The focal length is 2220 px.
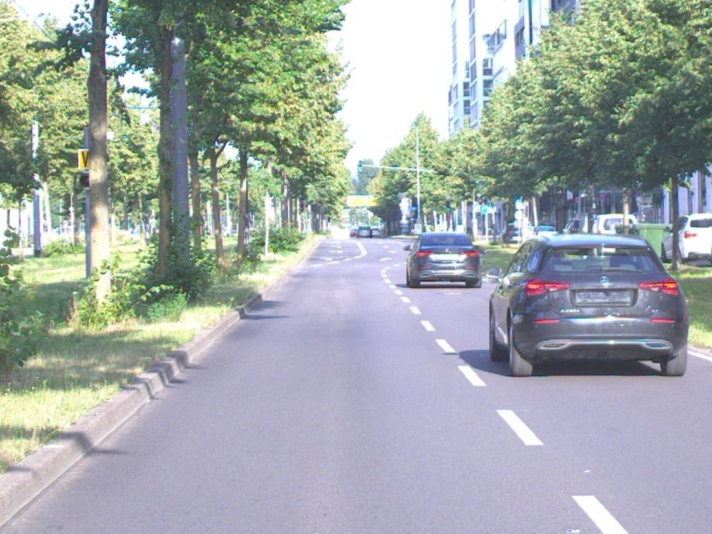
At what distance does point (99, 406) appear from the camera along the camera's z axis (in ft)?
53.7

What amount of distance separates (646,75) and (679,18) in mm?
8713

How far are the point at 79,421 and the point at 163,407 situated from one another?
3.59m

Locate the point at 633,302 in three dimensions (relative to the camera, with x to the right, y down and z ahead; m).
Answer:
(2.62, 0.34, 20.95)

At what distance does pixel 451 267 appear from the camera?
54.9 m

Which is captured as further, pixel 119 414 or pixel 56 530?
pixel 119 414

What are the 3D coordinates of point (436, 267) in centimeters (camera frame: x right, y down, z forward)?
(201, 3, 5508)

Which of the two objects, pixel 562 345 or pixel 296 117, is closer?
pixel 562 345

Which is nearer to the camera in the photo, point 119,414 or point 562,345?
point 119,414

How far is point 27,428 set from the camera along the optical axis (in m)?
14.6

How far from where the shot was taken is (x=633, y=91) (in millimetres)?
56915

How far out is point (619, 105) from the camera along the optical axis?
57256 mm

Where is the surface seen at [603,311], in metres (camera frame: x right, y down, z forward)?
(2.35, 0.42, 21.02)

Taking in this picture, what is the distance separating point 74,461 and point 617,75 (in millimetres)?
45019

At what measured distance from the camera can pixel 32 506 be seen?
38.1ft

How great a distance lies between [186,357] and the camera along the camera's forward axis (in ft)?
75.4

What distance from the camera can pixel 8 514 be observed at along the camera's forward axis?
428 inches

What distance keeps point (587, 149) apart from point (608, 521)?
58849 mm

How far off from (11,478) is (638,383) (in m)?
10.5

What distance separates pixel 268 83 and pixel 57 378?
98.1 ft

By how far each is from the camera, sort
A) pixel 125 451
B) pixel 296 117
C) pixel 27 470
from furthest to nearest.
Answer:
pixel 296 117 → pixel 125 451 → pixel 27 470

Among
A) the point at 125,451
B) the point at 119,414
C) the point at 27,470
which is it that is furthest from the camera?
the point at 119,414

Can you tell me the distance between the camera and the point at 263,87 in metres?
48.5
